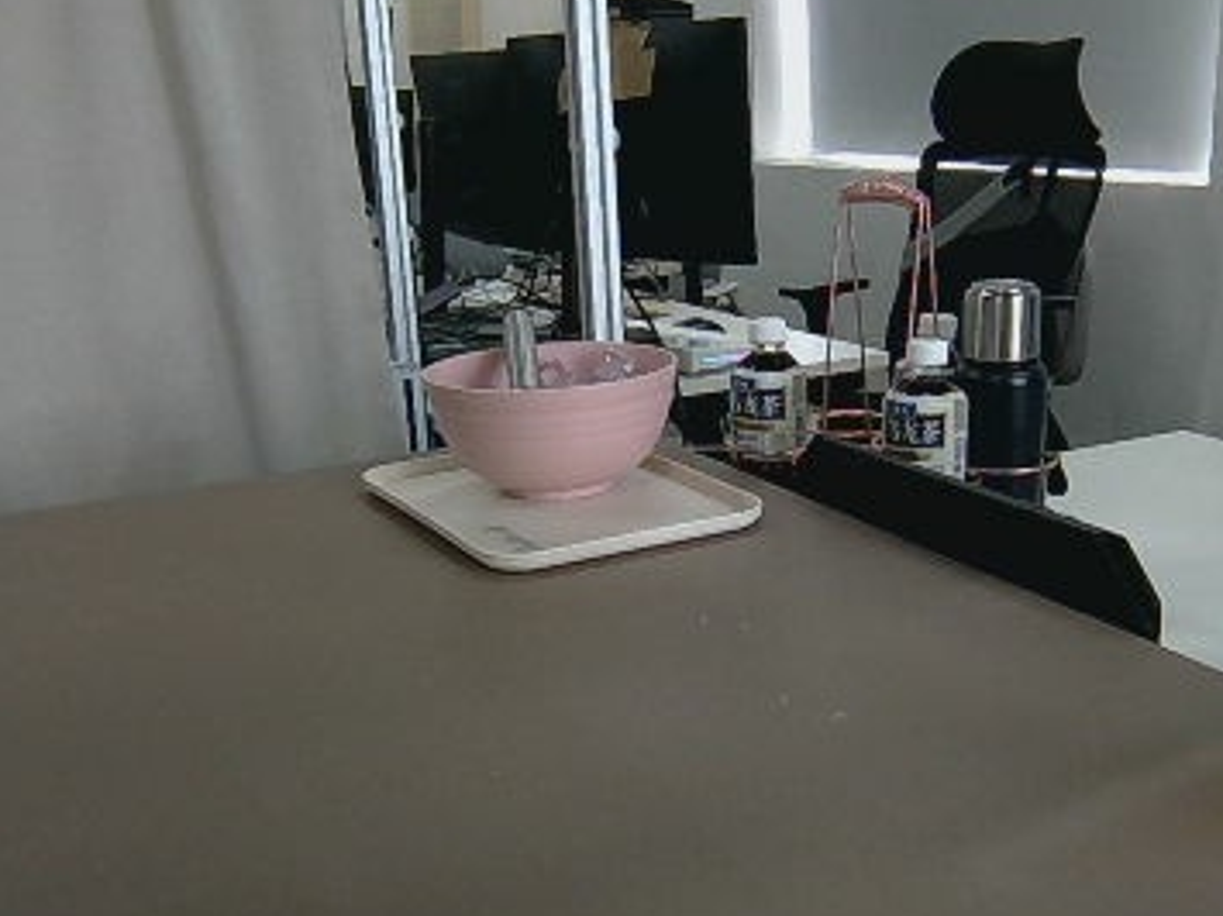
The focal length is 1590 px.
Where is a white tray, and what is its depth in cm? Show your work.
Pixel: (663, 501)
Edge pixels: (404, 510), (759, 515)
Size in pixels = sqrt((759 - 404)**2 + (515 - 510)**2) = 355 px
Real size ~ 26.6 cm
Distance = focal length * real size / size in pixels = 1590 * 26.6 / 355 = 119.1 cm
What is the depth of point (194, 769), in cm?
78.2
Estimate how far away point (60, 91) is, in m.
1.744
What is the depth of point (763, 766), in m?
0.759
